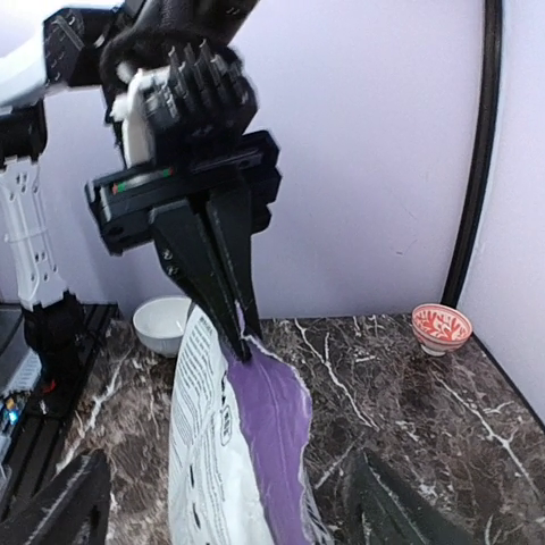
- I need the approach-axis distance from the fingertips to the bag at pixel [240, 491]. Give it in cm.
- Estimated 2.8 cm.
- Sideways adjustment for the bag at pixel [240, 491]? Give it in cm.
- 0.5 cm right, roughly.
